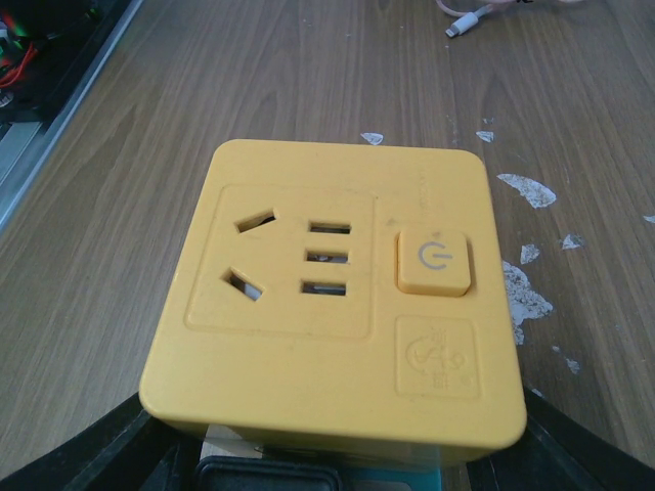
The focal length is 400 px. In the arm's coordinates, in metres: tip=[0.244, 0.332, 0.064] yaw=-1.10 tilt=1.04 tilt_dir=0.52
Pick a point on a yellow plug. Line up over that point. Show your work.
Yellow plug: pixel (335, 321)
Going straight down, the gripper lands at: (331, 384)
Error right in the image ≈ 0.004 m
Error up in the image ≈ 0.001 m
Image right, in the arm's axes = (cos(yaw), sin(yaw)) = (cos(-1.10), sin(-1.10)) = (0.454, -0.891)
Image up, in the arm's axes = (-sin(yaw), cos(yaw)) = (0.891, 0.454)
Move = error right × image right + error up × image up = 0.004 × (0.454, -0.891) + 0.001 × (0.891, 0.454) = (0.003, -0.003) m
Goal = tip + move = (0.244, 0.332) + (0.003, -0.003) = (0.247, 0.329) m
Length of the move = √(0.003² + (-0.003)²) = 0.004 m
Lined up to begin with (within 0.02 m)? 0.004 < 0.02, so yes
